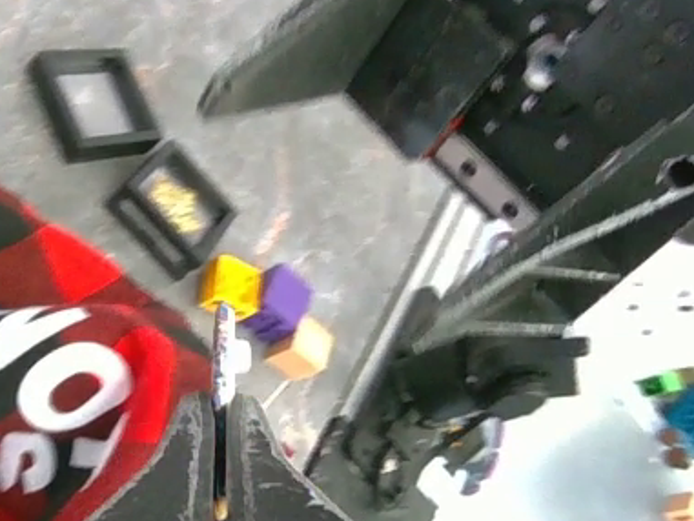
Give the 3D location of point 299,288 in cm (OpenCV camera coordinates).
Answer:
(-3.4, 2.0, 54.2)

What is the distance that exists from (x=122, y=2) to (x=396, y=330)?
13.01 inches

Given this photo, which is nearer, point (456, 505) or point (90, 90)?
point (90, 90)

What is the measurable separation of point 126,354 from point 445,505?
1.390ft

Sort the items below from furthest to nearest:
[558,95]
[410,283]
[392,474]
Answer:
[410,283] → [392,474] → [558,95]

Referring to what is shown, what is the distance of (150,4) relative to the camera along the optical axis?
1.934 feet

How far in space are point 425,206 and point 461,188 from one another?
0.481 meters

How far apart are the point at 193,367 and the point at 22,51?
32.6 centimetres

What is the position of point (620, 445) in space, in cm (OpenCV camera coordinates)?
(28.0, 19.5, 85.8)

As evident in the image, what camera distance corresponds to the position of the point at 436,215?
30.27 inches

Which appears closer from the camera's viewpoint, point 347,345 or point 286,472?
point 286,472

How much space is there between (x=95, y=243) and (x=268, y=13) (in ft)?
1.035

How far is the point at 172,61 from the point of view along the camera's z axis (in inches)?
23.00

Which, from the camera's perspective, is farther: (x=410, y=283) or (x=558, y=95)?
(x=410, y=283)

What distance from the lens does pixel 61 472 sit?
0.849 ft

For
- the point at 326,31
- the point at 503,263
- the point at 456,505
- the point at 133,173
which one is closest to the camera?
the point at 503,263

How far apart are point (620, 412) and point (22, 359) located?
0.762 m

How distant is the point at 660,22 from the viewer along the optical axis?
239 mm

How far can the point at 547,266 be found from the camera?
0.216 meters

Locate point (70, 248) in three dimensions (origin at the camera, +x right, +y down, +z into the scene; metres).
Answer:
(-0.125, -0.005, 0.343)

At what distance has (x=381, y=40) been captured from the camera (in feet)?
0.904

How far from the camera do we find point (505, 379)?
54.6 cm

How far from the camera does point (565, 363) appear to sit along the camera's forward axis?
52.5 cm
